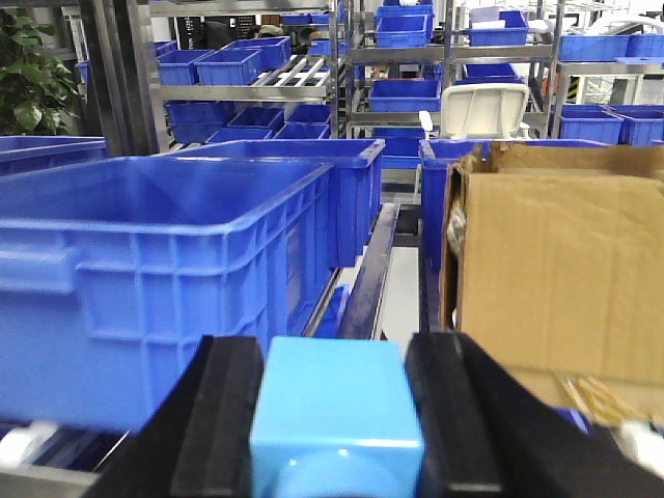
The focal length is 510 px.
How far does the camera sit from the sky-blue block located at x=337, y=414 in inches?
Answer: 3.5 inches
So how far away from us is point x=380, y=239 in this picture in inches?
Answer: 34.3 inches
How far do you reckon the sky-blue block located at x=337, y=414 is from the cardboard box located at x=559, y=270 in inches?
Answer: 13.8 inches
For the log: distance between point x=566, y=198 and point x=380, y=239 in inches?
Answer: 19.5 inches
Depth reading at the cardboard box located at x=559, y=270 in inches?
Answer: 15.6 inches
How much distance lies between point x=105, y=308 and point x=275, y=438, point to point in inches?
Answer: 11.9 inches
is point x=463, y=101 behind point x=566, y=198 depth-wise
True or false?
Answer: true
